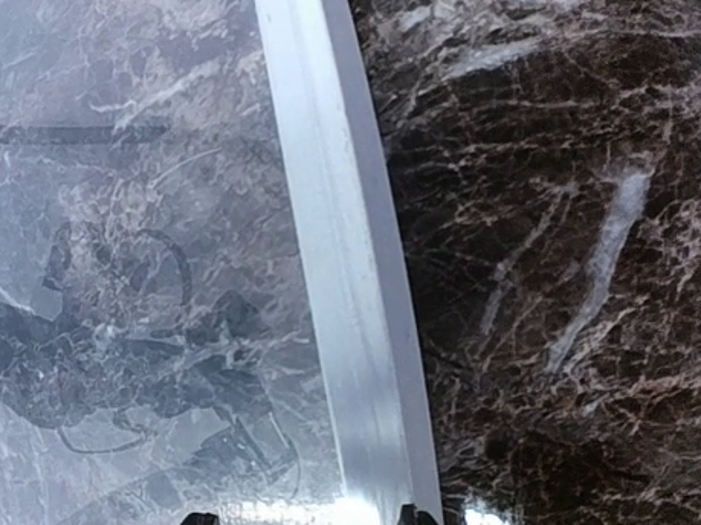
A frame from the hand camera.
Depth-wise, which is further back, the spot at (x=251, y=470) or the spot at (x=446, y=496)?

Probably the spot at (x=251, y=470).

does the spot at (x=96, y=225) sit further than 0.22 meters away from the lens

no

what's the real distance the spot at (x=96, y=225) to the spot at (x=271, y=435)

It's about 0.091 meters.

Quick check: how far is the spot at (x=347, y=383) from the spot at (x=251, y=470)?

0.047 meters

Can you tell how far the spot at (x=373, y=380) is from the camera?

0.108 meters, roughly.

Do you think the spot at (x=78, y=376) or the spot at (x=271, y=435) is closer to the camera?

Pretty sure it's the spot at (x=271, y=435).

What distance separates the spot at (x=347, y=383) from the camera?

Approximately 0.112 meters.

